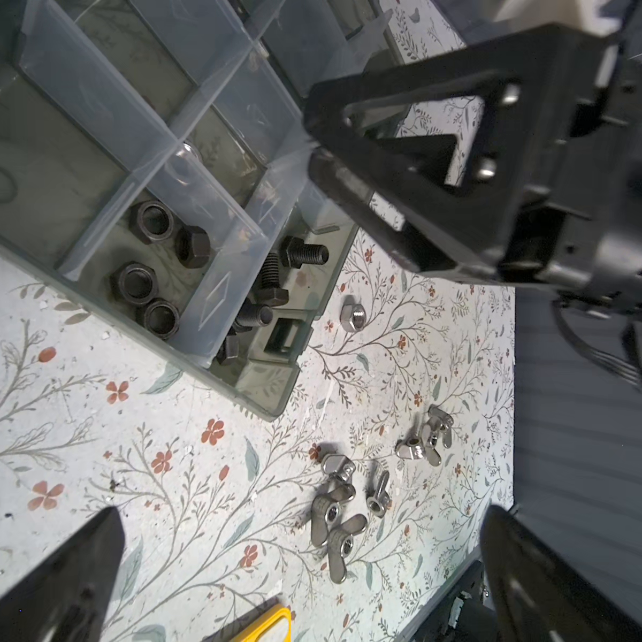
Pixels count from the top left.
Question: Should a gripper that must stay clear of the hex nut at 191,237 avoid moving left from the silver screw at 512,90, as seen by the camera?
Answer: Yes.

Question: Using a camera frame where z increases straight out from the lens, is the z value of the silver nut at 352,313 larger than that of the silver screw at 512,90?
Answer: Yes.

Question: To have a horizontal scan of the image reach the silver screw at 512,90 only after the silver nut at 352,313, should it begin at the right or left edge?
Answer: Left.

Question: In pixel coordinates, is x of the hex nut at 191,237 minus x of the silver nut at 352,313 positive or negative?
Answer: Negative.

